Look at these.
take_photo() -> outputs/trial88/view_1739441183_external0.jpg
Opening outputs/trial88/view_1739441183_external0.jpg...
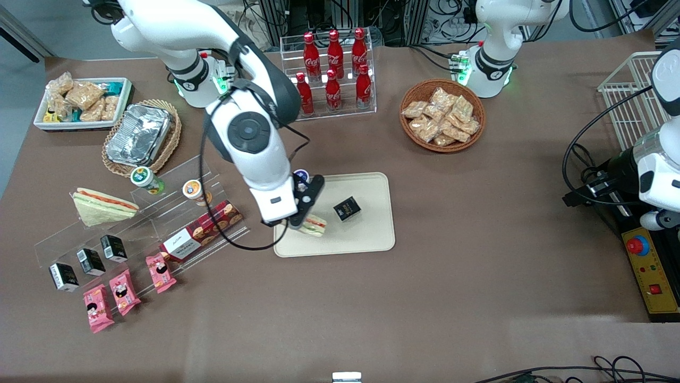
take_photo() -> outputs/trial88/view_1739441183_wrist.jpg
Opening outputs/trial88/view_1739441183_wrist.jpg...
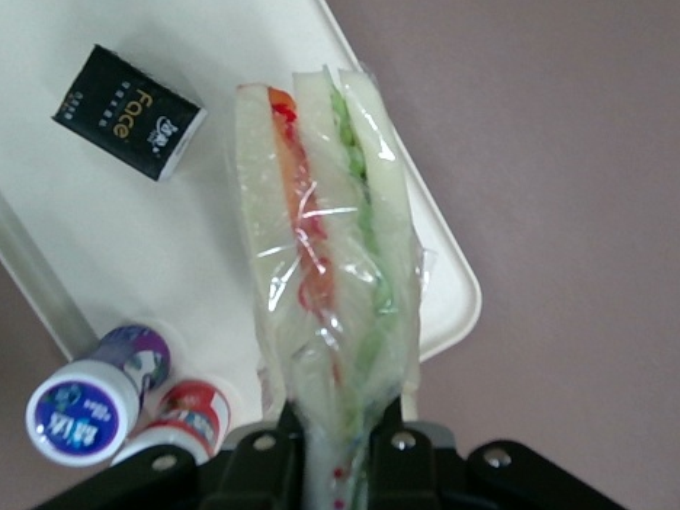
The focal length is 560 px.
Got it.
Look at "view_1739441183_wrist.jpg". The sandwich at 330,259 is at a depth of one hundred thirty-seven millimetres.
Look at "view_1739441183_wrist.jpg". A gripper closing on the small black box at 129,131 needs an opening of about fifty-two millimetres.
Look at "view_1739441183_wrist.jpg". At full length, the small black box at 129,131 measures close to seventy-five millimetres.
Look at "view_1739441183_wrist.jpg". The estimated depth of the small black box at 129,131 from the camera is three hundred thirty-nine millimetres.
